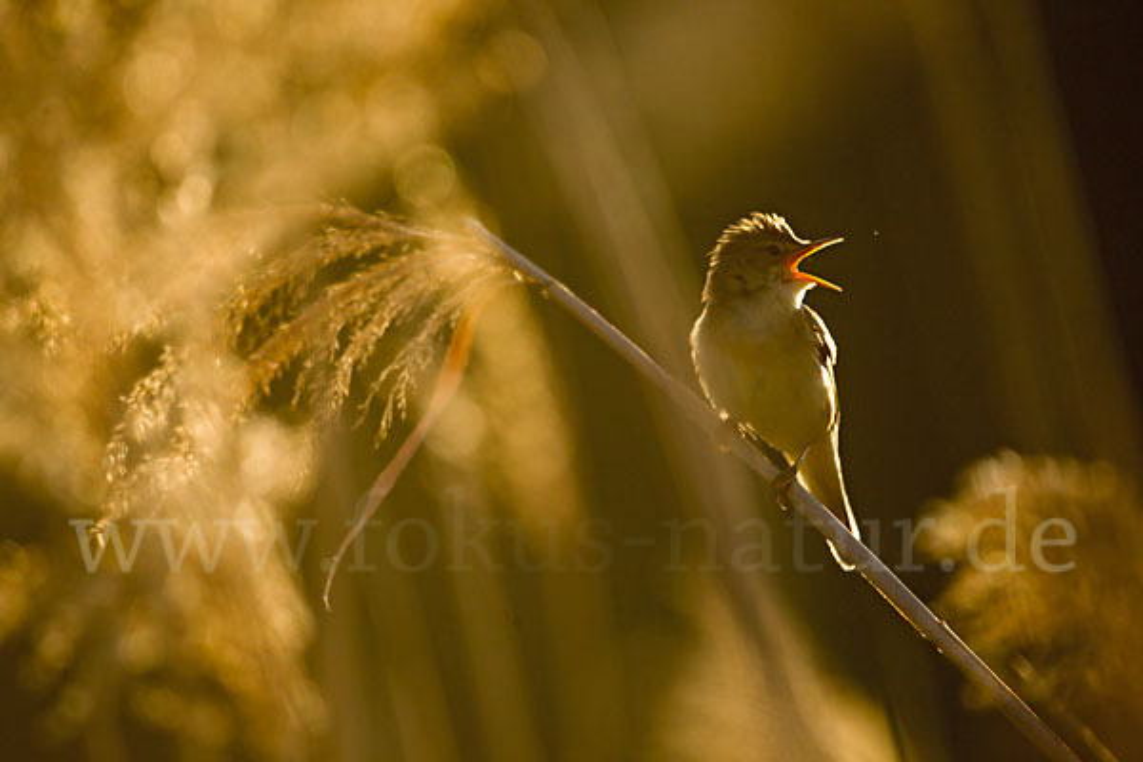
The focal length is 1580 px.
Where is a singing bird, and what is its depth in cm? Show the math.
Location: (772, 355)
Opposite edges: (738, 221), (841, 564)
Size in pixels = sqrt((841 - 738)**2 + (564 - 221)**2) = 358 px
Real size ~ 11.0 cm
Distance from the camera = focal length * real size / size in pixels = 1580 * 11.0 / 358 = 48.5 cm
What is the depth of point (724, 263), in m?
0.491
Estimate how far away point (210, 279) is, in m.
0.389
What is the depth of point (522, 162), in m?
0.586
